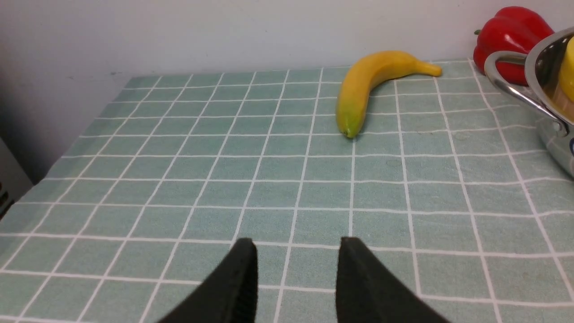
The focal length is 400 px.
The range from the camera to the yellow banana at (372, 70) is 18 inches.
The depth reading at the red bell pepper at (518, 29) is 17 inches.
